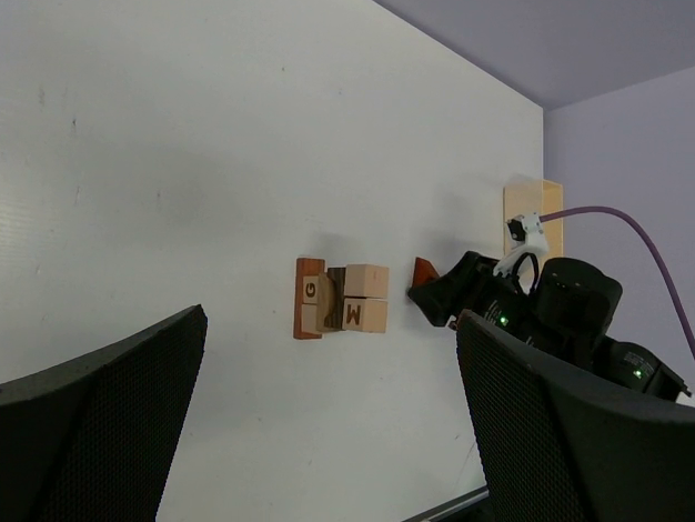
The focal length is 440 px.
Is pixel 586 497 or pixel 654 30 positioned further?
pixel 654 30

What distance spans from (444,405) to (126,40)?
0.595 m

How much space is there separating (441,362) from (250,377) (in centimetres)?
31.2

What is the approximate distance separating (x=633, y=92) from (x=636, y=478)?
3.072ft

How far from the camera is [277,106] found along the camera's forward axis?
47.9cm

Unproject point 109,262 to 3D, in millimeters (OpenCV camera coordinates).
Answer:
(-203, 1, 367)

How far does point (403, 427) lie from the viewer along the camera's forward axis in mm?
587

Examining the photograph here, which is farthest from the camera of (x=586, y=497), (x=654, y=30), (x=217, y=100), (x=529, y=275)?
(x=654, y=30)

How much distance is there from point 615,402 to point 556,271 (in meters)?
0.384

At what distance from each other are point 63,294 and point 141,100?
0.598ft

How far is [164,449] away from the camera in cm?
11.7

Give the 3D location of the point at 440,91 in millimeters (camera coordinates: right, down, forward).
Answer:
(142, -260, 665)

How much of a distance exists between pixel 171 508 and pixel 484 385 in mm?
390

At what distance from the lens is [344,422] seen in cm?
52.4

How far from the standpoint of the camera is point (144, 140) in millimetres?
389

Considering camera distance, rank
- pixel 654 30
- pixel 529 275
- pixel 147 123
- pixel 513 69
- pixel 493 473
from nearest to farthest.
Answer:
pixel 493 473 < pixel 147 123 < pixel 529 275 < pixel 654 30 < pixel 513 69

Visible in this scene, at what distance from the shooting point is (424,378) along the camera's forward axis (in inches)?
24.37

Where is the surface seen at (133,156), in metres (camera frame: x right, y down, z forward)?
(-0.190, -0.093, 0.383)

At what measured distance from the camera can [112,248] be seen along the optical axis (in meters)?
0.369

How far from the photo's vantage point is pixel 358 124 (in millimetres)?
555

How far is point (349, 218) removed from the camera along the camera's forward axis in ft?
1.770

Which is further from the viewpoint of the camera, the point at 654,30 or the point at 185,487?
the point at 654,30

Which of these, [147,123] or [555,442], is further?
[147,123]
